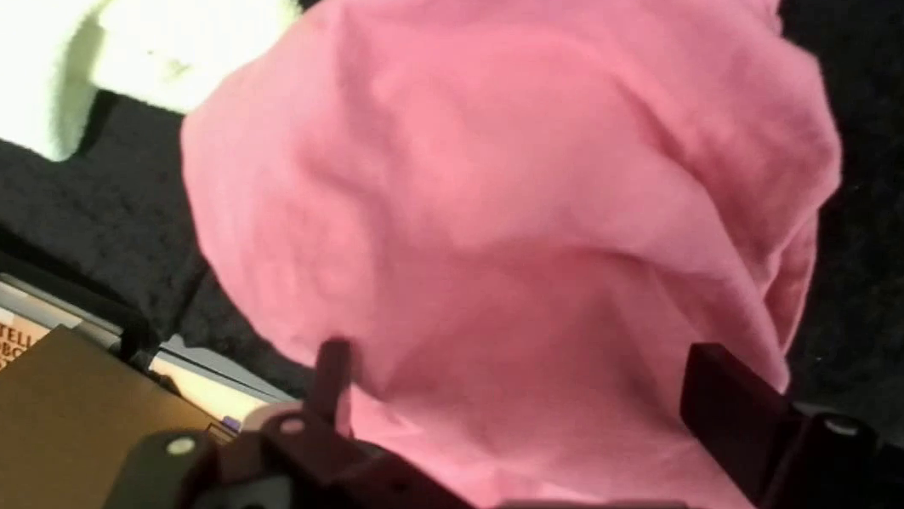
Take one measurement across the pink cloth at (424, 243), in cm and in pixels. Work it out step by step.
Physical size: about 18.8 cm
Edges: (201, 243), (815, 243)
Apparent size = 815 - 201 = 614 px
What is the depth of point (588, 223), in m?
0.171
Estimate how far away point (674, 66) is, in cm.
16.6
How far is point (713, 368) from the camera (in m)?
0.146
